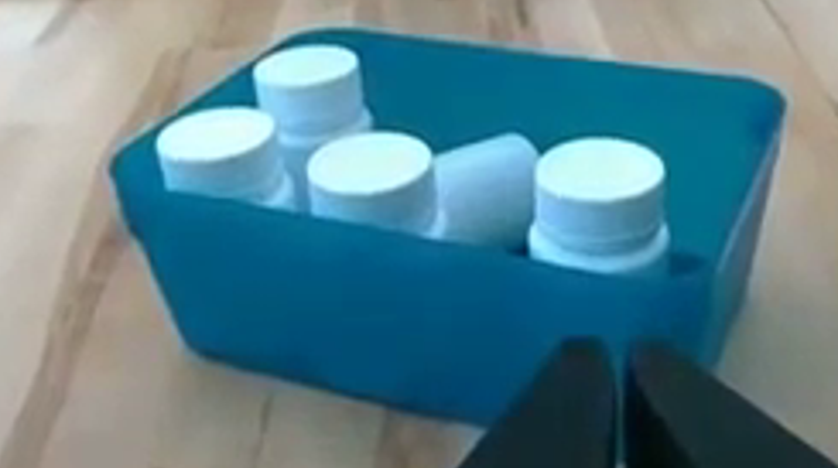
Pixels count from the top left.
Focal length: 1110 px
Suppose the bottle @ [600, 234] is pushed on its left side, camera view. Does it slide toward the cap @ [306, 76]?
no
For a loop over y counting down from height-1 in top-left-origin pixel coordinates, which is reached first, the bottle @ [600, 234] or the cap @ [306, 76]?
the bottle
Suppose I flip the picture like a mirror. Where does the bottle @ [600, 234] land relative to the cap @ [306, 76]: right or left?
left
